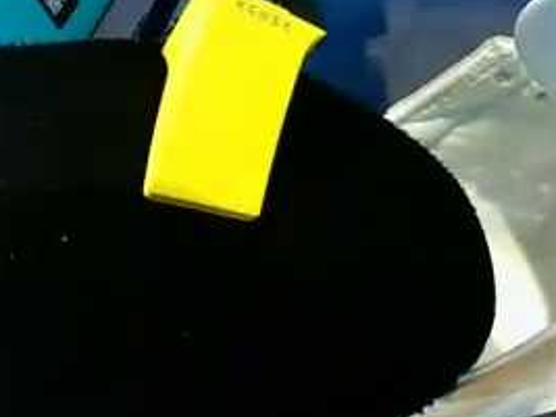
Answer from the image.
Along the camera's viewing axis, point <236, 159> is 7.3 cm out.
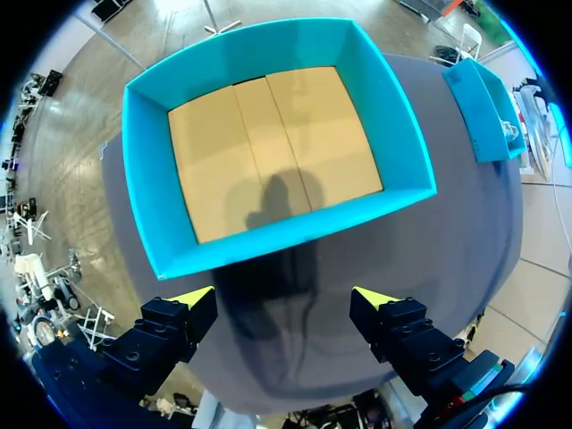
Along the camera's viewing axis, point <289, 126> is 30.2 cm out.
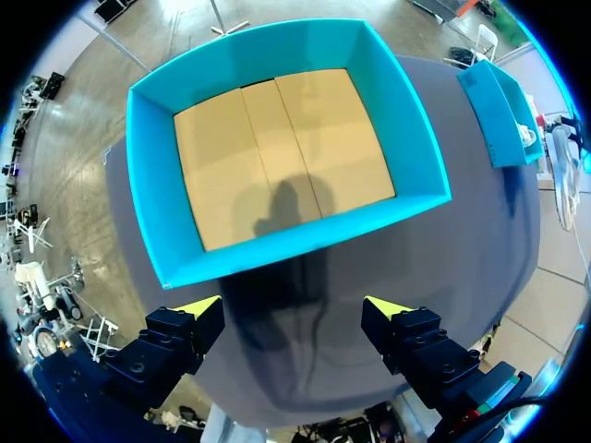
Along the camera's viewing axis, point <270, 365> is 35.7 cm out.
